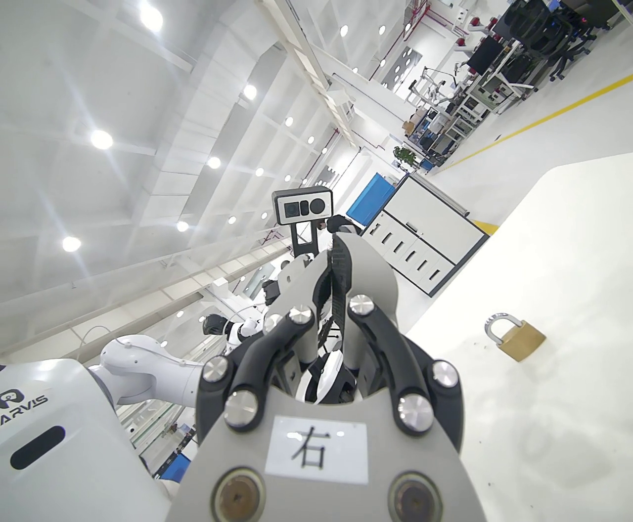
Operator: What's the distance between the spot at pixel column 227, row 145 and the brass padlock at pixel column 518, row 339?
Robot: around 4.6m
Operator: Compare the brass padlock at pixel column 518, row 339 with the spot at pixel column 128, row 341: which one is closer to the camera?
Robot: the brass padlock at pixel column 518, row 339
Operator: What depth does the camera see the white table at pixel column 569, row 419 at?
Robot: around 0.2m
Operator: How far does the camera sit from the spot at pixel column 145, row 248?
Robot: around 3.8m
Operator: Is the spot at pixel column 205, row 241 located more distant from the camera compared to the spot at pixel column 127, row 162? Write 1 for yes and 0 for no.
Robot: 1
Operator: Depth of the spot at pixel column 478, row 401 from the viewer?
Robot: around 0.3m
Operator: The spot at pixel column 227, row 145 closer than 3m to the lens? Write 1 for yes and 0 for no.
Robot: 0
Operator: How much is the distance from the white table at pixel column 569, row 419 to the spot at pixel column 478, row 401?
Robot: around 0.1m
